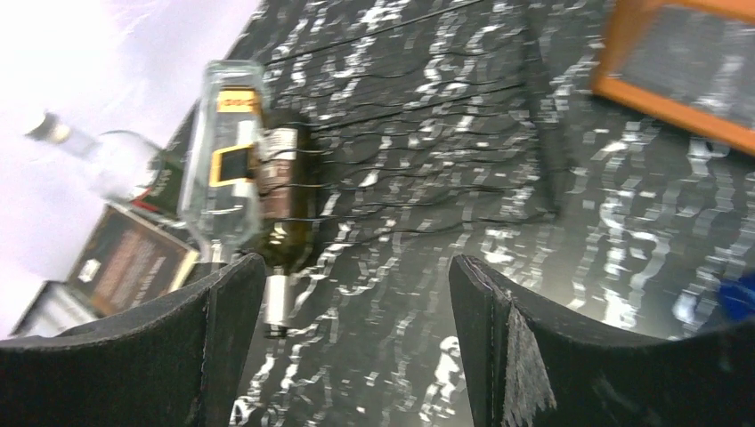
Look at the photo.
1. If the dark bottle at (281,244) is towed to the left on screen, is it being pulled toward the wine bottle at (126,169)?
Yes
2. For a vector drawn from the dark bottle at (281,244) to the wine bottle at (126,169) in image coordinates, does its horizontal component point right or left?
Left
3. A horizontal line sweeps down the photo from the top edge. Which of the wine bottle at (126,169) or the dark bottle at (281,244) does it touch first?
The wine bottle
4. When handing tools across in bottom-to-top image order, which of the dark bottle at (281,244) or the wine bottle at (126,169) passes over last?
The wine bottle
